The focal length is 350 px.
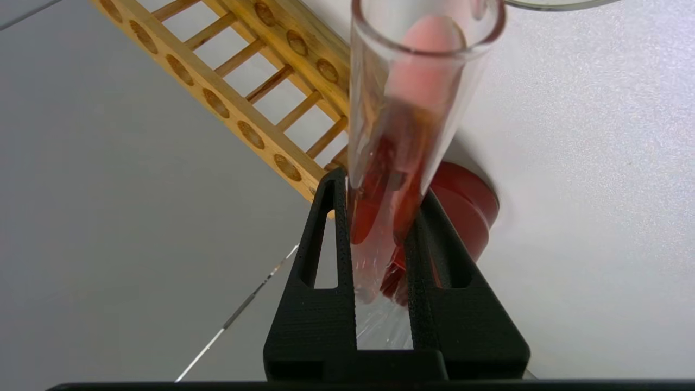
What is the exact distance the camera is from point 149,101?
15.81 inches

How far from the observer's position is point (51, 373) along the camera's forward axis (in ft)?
1.05

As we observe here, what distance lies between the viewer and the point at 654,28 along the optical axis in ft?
0.42

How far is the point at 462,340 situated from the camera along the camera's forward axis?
0.227 feet

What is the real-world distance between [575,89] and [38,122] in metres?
0.47

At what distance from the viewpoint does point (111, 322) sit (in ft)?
1.13

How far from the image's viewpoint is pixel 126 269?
35.7cm

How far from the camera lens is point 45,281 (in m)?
0.34

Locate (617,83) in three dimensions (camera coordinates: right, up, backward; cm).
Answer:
(11.6, 4.6, -14.8)

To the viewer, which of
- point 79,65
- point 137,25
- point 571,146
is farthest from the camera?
point 79,65

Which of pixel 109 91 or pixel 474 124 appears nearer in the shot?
pixel 474 124

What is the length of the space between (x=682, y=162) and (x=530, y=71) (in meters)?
0.08

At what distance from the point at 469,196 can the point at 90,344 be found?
0.37 m

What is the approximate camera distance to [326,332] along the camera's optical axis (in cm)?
7.2

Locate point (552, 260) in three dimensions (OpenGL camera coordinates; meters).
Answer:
(0.157, -0.051, -0.262)

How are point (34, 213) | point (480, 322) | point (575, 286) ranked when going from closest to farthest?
point (480, 322) → point (575, 286) → point (34, 213)

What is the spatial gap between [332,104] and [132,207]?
0.831 feet

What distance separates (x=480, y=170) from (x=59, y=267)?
39.6cm

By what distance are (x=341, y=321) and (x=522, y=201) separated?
0.20m

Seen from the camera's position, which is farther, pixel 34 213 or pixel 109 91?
pixel 109 91

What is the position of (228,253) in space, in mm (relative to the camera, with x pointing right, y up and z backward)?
(-128, -68, -388)

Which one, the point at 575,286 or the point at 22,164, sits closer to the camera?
the point at 575,286

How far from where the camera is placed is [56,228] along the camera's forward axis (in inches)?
13.65
